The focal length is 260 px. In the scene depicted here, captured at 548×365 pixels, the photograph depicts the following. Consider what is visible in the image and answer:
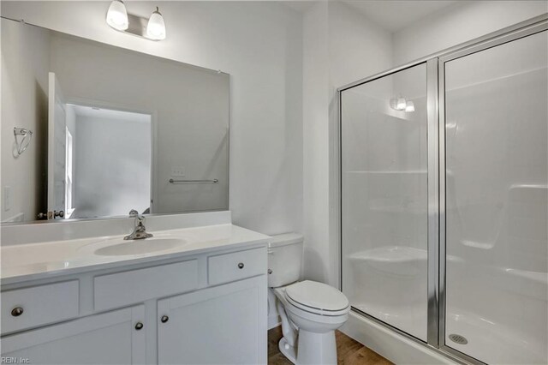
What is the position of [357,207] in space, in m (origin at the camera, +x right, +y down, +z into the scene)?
(0.67, 0.20, 2.05)

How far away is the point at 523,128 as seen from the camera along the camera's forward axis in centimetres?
172

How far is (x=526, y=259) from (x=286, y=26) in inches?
94.8

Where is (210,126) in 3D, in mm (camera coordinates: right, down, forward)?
(-434, -381, 1737)

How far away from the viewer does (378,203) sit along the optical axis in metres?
2.00

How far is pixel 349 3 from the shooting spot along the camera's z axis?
84.4 inches

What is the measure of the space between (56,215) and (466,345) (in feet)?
8.06

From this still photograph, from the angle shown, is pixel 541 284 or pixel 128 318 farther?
pixel 541 284

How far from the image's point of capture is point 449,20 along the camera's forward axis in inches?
86.0

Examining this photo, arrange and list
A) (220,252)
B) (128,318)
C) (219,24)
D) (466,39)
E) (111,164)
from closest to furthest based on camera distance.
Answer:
(128,318)
(220,252)
(111,164)
(219,24)
(466,39)

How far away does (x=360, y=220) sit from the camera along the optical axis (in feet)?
6.70

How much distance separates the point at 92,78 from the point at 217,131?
2.38 feet

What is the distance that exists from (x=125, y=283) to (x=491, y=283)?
2.27 m

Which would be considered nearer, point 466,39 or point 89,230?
point 89,230

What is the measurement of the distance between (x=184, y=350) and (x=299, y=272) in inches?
39.6

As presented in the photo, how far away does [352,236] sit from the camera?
2062 millimetres

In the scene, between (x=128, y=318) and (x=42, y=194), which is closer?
(x=128, y=318)

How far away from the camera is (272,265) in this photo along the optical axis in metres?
1.78

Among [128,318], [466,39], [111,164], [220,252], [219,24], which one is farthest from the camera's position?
[466,39]

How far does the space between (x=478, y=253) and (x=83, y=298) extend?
229 cm

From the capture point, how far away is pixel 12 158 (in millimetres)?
1156

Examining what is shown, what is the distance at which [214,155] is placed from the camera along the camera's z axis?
1.75m

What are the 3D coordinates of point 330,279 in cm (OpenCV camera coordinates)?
(44, 77, 201)
